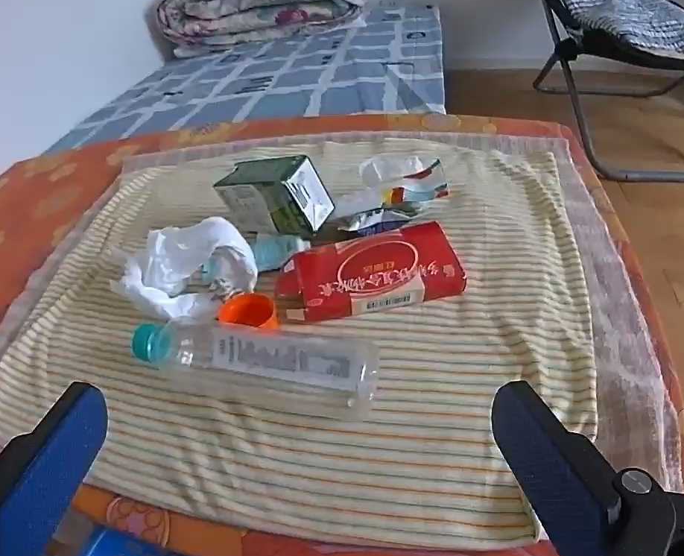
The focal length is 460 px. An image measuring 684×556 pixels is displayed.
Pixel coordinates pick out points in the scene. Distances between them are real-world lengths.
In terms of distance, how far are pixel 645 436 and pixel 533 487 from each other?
242 mm

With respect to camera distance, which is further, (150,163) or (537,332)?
(150,163)

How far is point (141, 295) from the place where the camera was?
36.7cm

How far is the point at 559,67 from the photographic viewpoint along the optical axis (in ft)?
5.238

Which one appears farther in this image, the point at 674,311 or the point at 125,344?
the point at 674,311

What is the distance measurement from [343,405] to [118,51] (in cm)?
142.0

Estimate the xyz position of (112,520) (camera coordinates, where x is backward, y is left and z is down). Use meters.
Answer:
(-0.261, 0.156, 0.175)

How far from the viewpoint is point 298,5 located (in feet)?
4.290

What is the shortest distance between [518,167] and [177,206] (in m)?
0.416

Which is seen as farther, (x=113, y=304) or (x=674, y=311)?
(x=674, y=311)

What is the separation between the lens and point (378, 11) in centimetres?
152.9

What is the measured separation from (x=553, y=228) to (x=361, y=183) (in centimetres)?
22.0

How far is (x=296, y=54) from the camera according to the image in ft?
3.822

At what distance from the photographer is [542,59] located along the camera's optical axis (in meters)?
1.636

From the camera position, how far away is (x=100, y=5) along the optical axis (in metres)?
1.102

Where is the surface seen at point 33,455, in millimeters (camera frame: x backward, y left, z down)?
(-71, 59, 36)

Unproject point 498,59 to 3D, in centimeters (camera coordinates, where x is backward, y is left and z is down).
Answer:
(-169.7, -67.9, -89.9)

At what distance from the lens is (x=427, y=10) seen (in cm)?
145.0

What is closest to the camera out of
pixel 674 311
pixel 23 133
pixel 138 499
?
pixel 138 499

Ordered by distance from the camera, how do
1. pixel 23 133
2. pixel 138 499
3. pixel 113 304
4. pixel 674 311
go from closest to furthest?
pixel 138 499, pixel 113 304, pixel 674 311, pixel 23 133

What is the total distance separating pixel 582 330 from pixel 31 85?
4.171 feet

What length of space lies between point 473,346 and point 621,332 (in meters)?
0.132

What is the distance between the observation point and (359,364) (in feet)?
1.063
